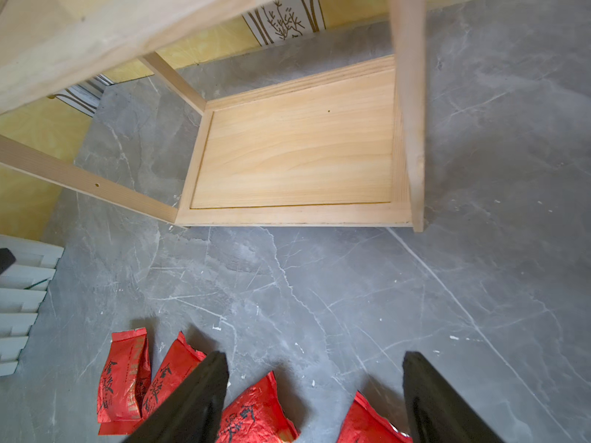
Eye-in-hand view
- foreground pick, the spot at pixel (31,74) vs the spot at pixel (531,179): spot at pixel (31,74)
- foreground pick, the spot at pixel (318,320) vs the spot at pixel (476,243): spot at pixel (476,243)
